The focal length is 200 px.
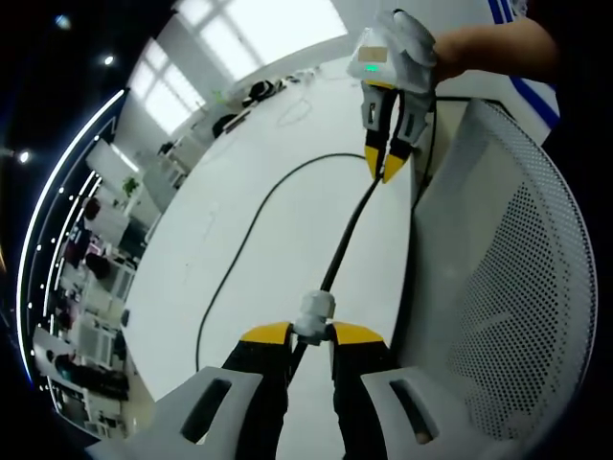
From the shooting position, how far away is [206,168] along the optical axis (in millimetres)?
951

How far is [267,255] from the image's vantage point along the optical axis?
0.427 meters

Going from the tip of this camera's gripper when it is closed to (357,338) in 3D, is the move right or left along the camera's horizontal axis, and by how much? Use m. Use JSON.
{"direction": "right", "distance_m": 0.020}

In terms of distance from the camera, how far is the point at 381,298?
0.922 feet

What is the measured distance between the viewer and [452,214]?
0.662 ft

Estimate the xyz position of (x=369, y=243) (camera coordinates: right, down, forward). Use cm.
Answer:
(10.4, 2.3, 33.9)

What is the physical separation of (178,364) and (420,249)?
24.64 inches

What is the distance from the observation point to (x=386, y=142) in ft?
0.722

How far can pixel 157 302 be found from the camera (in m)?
0.546

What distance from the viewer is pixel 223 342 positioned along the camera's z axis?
1.162 ft

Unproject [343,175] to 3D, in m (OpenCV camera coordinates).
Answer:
(0.079, -0.128, 0.454)

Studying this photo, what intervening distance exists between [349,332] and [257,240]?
40.0cm

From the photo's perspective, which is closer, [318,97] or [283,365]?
[283,365]

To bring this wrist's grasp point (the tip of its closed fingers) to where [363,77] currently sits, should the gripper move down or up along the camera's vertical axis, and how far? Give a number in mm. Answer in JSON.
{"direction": "up", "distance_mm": 193}

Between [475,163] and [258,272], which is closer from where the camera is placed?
[475,163]

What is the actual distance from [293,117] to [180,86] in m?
2.990

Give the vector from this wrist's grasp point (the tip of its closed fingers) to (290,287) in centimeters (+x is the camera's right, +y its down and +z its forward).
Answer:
(-3.8, 4.7, 24.5)

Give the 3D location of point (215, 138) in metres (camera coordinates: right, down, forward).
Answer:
(-0.718, -0.710, 1.324)

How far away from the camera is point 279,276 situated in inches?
15.16

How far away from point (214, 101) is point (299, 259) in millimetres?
3151

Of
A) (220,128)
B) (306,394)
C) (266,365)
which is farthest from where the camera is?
(220,128)

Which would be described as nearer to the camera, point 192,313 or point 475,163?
point 475,163

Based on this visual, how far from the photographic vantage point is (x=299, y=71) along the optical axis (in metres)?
1.127

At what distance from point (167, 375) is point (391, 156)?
2.406ft

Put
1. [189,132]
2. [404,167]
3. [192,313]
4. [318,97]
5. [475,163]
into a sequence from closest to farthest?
[475,163]
[404,167]
[192,313]
[318,97]
[189,132]

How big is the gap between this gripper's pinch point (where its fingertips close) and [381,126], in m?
0.218

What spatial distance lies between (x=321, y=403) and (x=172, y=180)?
3.243m
